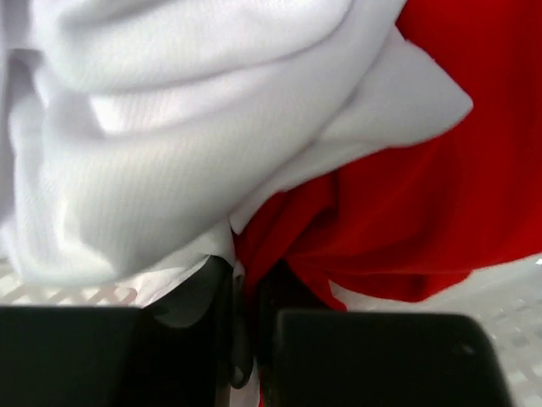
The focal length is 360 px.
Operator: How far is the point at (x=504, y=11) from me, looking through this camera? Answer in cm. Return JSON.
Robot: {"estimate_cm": 9.9}
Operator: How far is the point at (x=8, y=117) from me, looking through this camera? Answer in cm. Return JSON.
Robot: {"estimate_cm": 9.9}
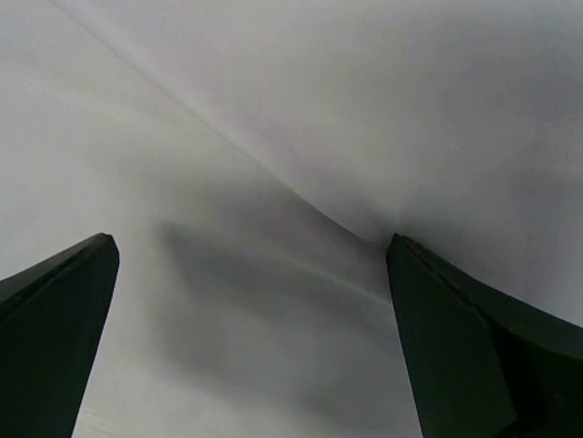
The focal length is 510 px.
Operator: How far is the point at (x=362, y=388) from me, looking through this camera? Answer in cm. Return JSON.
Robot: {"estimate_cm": 17.4}
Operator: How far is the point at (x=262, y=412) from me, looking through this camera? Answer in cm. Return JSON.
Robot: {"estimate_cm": 19.1}
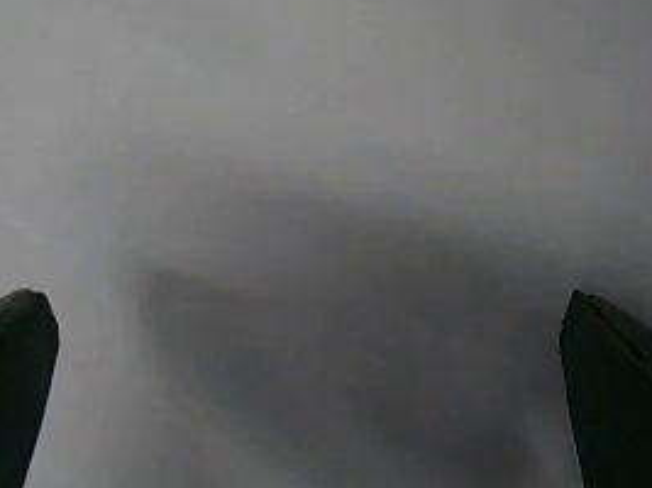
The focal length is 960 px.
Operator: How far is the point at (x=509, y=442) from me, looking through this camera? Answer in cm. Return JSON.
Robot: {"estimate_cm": 16.7}
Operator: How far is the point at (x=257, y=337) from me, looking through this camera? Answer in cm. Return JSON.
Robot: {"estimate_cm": 18.0}
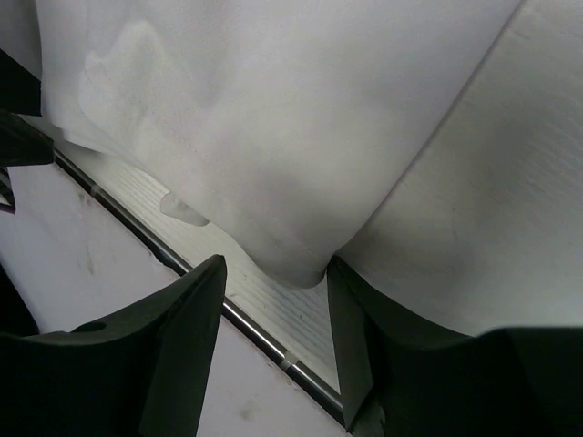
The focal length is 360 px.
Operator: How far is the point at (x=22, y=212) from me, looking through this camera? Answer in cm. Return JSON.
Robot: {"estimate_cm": 30.6}
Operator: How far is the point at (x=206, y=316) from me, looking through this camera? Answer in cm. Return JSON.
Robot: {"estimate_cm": 11.4}
